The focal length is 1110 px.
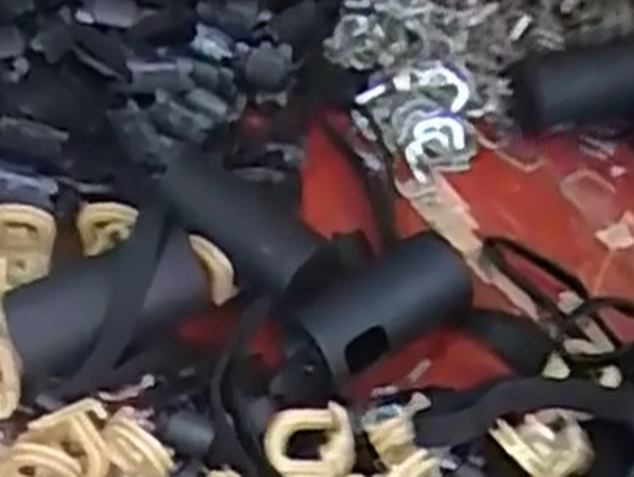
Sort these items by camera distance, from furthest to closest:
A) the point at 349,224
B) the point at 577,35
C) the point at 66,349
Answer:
1. the point at 577,35
2. the point at 349,224
3. the point at 66,349

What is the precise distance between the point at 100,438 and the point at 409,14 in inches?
8.86

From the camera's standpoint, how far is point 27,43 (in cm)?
41.2

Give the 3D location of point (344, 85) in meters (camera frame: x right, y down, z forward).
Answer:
(0.011, -0.061, 0.446)

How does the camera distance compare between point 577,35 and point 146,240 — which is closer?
point 146,240

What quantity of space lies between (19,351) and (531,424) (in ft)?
0.522

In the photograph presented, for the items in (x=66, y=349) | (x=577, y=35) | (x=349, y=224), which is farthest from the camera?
(x=577, y=35)

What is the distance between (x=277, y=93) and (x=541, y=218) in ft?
0.371

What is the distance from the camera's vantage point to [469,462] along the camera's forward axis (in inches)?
13.16

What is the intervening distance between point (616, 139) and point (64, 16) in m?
0.217

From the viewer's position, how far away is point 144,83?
0.417 m

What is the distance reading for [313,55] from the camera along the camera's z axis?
45.1 centimetres

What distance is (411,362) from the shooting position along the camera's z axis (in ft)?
1.201

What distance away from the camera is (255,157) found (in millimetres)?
413

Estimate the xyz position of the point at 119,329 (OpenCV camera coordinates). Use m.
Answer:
(-0.060, 0.028, 0.341)

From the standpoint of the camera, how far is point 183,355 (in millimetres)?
366

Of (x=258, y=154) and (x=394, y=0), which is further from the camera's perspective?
(x=394, y=0)

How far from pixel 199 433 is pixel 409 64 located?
181mm

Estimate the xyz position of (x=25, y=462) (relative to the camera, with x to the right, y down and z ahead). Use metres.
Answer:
(-0.083, 0.064, 0.320)

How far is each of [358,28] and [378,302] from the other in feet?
0.492

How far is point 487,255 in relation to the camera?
40.1 cm

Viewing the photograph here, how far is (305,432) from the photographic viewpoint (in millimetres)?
337

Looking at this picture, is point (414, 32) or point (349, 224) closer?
point (349, 224)
